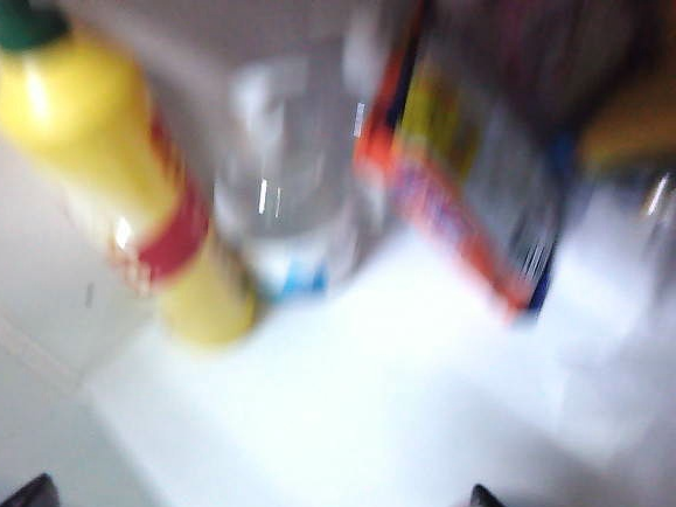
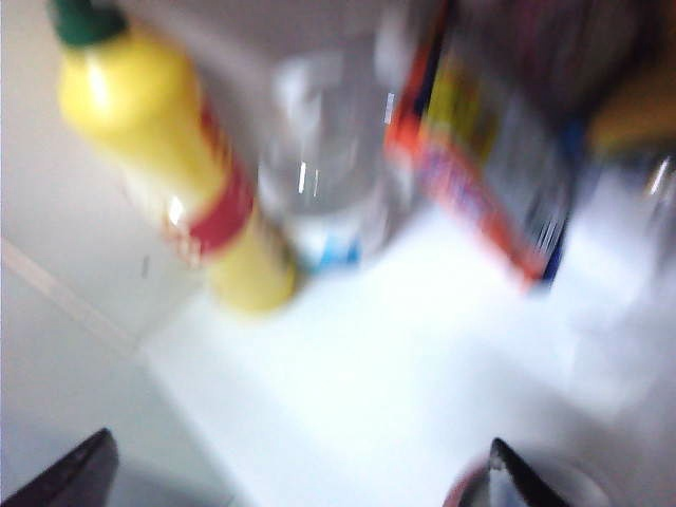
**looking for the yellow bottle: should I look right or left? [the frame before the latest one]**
Left

